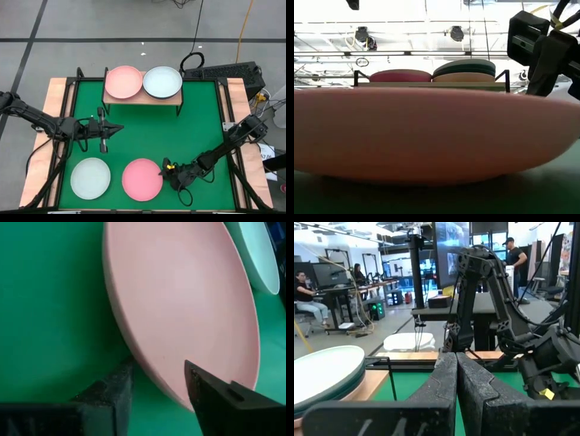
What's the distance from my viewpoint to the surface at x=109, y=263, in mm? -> Looks like 92 mm.
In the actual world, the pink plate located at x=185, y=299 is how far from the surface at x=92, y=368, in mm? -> Approximately 109 mm.
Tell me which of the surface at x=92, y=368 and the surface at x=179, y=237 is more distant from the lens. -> The surface at x=179, y=237 is farther.
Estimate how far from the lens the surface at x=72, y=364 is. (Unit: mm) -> 99 mm from the camera.
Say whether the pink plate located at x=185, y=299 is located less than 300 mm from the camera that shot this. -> Yep
